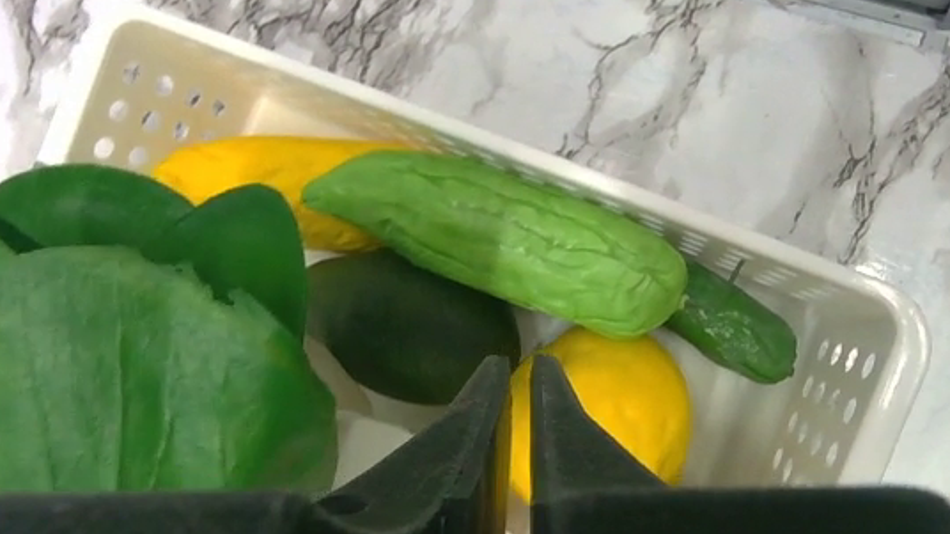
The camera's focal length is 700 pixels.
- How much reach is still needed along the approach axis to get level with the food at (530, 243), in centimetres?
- Around 7.3 cm forward.
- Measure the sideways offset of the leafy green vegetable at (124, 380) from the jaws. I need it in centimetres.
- Around 7.9 cm left.
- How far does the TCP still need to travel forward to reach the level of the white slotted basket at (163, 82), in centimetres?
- Around 15.3 cm to go.
